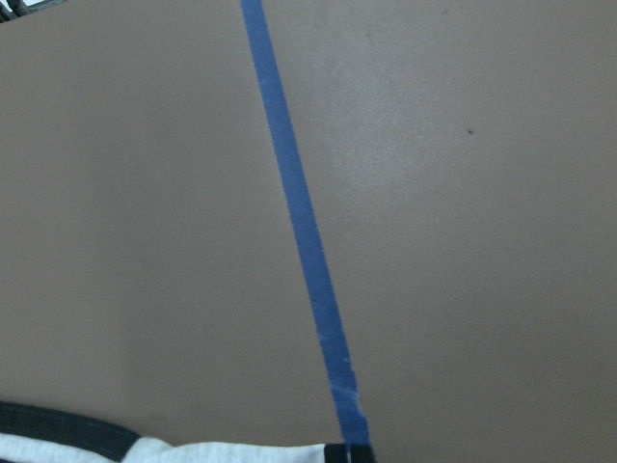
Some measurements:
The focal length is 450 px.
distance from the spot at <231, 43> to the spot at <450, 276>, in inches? 5.9
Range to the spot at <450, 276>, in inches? 6.8
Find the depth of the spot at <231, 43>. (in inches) 8.5
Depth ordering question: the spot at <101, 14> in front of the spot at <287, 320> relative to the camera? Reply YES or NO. NO
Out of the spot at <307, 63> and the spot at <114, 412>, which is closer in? spot at <114, 412>
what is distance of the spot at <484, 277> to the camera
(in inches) 6.7
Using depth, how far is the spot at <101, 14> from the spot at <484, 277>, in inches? 9.0
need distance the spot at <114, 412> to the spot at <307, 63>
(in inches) 6.8
